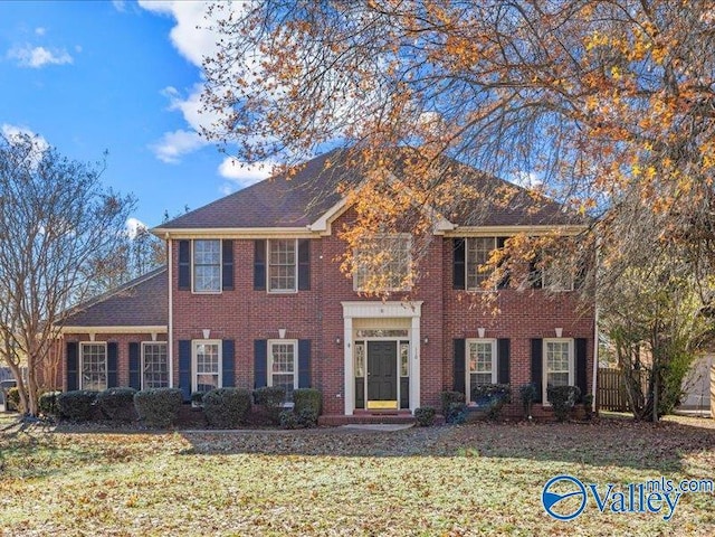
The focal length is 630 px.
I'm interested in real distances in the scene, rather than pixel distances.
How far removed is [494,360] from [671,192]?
433 inches

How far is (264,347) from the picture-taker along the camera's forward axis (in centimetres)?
1781

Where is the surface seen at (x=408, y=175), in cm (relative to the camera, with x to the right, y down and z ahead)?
(87, -160, 1083)

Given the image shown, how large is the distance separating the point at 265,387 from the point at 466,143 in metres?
9.89

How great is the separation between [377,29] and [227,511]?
19.9ft

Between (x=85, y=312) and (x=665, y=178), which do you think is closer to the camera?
(x=665, y=178)

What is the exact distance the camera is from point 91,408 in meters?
17.7

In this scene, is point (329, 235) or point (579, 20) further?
point (329, 235)

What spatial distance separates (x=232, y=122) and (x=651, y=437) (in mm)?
11246

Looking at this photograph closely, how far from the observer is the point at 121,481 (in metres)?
9.62

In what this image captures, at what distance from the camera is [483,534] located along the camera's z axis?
6.40 metres

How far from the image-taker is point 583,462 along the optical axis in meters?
10.4

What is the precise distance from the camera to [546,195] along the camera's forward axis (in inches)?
456

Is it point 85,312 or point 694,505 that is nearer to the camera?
point 694,505

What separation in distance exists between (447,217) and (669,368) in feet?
24.3

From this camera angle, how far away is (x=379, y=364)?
58.5ft

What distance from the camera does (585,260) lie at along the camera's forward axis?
12.5 meters

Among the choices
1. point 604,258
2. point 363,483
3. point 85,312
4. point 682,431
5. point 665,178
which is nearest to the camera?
point 665,178

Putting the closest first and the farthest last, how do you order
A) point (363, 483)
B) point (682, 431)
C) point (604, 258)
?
1. point (363, 483)
2. point (604, 258)
3. point (682, 431)

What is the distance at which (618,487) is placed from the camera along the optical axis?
8398 millimetres

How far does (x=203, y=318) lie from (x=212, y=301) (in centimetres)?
54

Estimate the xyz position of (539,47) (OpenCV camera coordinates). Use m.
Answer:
(2.31, -2.80, 8.00)

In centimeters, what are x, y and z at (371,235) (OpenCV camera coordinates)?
(26, -62, 1188)
